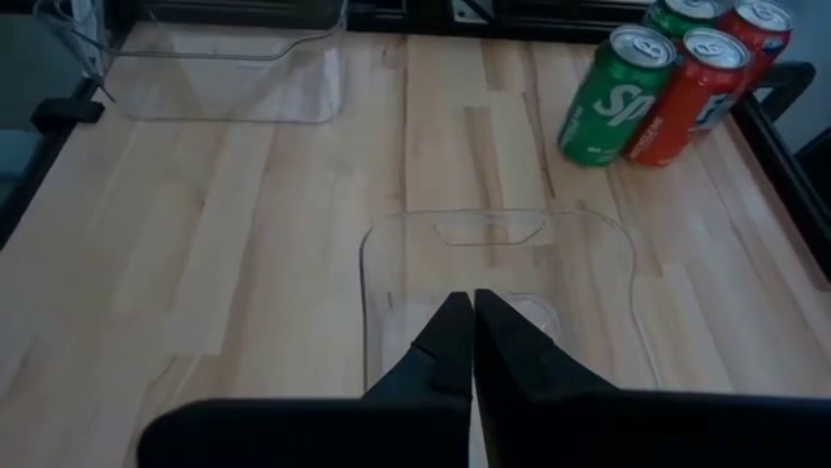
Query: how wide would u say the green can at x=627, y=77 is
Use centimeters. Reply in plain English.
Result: I'd put it at 6.0 cm.
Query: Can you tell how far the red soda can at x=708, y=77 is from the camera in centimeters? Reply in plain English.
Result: Depth: 34.8 cm.
